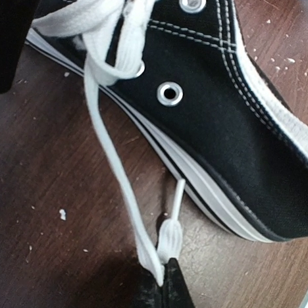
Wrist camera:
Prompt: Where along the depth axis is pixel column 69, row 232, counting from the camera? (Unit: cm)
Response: 9.2 centimeters

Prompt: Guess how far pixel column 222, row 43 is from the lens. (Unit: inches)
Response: 2.6 inches

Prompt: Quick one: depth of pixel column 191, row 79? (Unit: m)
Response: 0.073 meters

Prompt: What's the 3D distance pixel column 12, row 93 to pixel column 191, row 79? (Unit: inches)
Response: 3.8 inches

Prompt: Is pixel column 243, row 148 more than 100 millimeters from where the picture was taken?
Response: no

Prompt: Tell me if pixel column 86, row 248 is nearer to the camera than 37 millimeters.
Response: no

